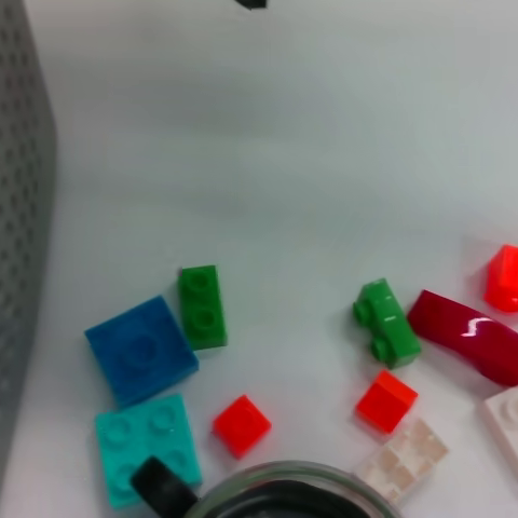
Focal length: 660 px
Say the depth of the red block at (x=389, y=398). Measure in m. 0.233 metres or so.
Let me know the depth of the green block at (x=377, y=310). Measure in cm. Estimated at 24.7 centimetres.
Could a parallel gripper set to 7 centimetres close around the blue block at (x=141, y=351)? yes
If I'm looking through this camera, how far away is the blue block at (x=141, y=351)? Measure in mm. Approximately 240 millimetres.
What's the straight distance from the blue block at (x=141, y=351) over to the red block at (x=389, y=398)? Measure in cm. It's about 9.0 centimetres.
